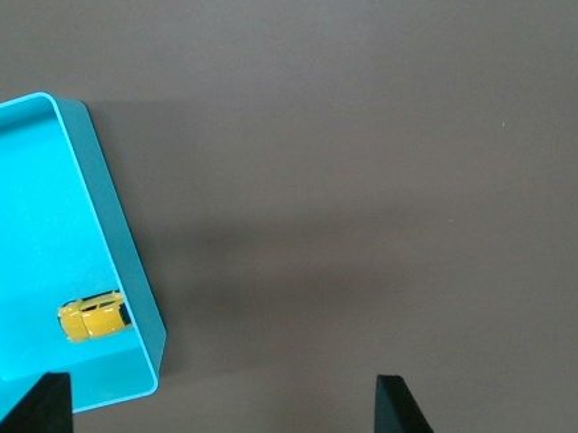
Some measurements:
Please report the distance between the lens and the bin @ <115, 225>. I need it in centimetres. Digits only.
54.4

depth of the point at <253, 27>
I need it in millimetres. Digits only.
539

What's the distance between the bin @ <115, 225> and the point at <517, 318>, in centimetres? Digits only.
48.3

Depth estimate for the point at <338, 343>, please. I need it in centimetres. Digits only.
63.6

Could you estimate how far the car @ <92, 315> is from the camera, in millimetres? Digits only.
566

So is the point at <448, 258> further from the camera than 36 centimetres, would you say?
Yes

